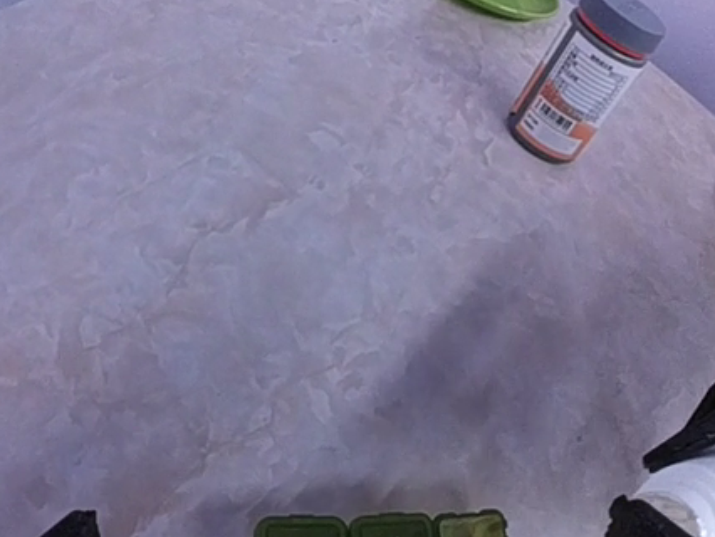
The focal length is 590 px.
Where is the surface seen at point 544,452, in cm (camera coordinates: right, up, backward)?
(8.0, -7.8, -23.7)

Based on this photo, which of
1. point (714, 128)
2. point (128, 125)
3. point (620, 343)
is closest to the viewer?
point (128, 125)

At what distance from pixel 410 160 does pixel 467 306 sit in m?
0.090

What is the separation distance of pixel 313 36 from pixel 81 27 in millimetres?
143

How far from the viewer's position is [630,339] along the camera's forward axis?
0.291 meters

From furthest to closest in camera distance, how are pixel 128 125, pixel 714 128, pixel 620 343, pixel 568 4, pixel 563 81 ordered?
1. pixel 568 4
2. pixel 714 128
3. pixel 563 81
4. pixel 620 343
5. pixel 128 125

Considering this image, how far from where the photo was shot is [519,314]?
276 millimetres

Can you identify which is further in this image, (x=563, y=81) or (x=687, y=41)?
(x=687, y=41)

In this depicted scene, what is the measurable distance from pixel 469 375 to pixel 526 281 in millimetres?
69

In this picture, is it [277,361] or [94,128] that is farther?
[94,128]

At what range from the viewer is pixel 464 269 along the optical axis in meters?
0.281

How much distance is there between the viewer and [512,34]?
1.462ft

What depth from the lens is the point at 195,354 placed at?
0.706ft

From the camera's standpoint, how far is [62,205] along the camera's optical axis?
231mm

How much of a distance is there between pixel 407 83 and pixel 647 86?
10.83 inches

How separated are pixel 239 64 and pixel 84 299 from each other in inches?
6.66

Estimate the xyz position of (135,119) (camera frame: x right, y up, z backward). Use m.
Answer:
(-0.109, 0.072, -0.270)

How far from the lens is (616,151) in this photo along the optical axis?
1.293ft

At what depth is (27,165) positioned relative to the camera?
23.6 centimetres

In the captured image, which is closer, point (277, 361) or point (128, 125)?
point (277, 361)

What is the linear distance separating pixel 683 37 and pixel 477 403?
544mm

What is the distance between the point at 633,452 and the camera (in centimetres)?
25.0

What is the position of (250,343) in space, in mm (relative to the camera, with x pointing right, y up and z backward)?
(-41, -29, -225)
